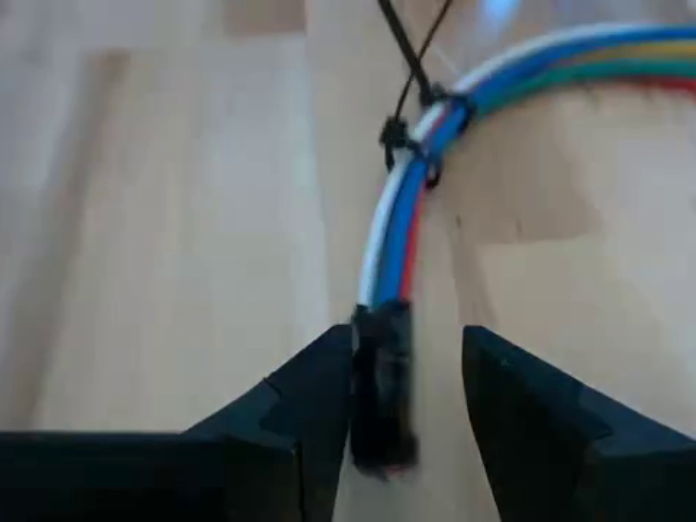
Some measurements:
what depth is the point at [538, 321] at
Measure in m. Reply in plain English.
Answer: It's roughly 0.13m from the lens.
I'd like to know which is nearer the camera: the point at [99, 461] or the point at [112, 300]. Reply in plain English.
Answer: That's the point at [99, 461].
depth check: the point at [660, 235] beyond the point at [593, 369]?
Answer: Yep
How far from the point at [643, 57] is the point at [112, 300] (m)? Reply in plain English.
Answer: Around 0.20m.
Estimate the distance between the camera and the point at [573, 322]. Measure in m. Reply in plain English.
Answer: It's about 0.13m away.
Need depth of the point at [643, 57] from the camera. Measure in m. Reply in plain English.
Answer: 0.17m, roughly.
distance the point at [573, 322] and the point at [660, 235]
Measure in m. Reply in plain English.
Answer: Around 0.05m.
